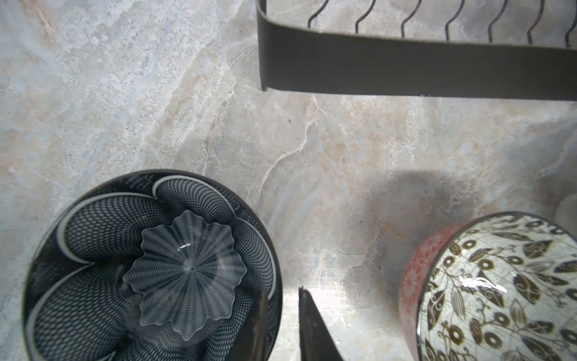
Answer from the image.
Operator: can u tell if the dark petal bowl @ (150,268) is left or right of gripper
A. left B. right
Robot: A
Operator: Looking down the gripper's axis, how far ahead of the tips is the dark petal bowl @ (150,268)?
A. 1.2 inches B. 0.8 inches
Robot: A
